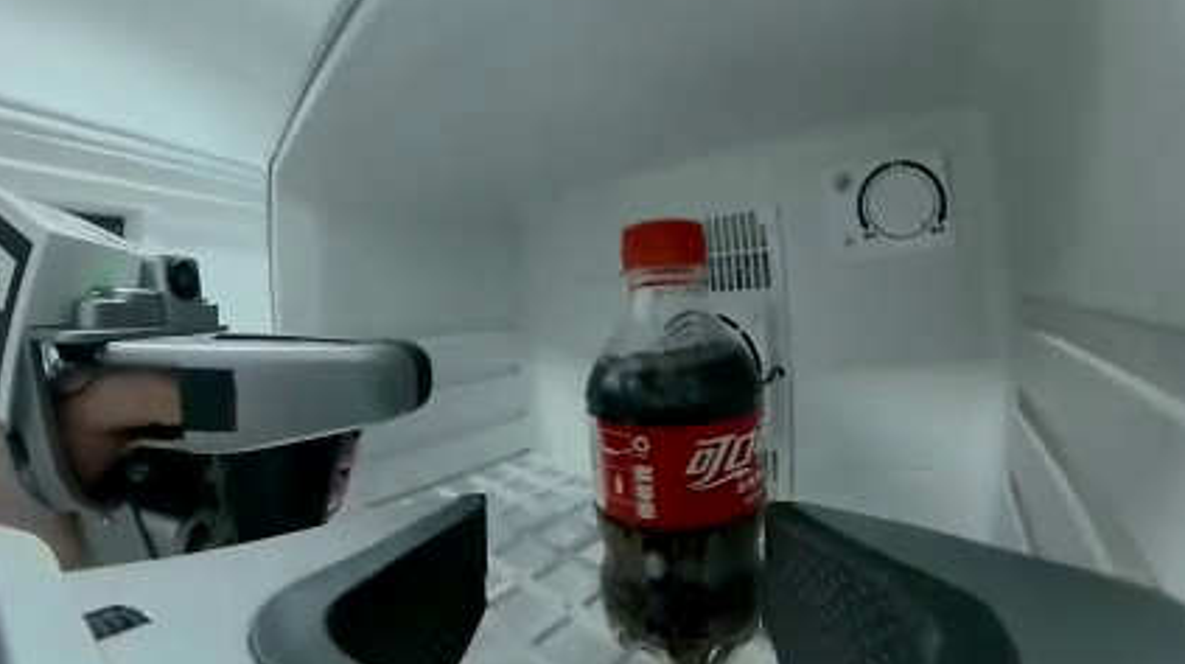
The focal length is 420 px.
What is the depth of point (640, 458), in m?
0.09
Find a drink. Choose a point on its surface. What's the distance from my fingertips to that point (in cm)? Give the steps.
Where the fingertips would meet: pixel (595, 488), depth ~ 10.7 cm
Drink: pixel (670, 388), depth ~ 9.7 cm
Forward = object depth - fingertip depth = 9.7 - 10.7 = -1.0 cm
Right of the fingertips ~ 1.8 cm
Down from the fingertips ~ -3.0 cm
Distance = sqrt(forward**2 + right**2 + down**2) = sqrt((-1.0)**2 + 1.8**2 + (-3.0)**2) = 3.6 cm
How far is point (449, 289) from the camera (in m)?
0.33
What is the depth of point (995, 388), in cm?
17.2
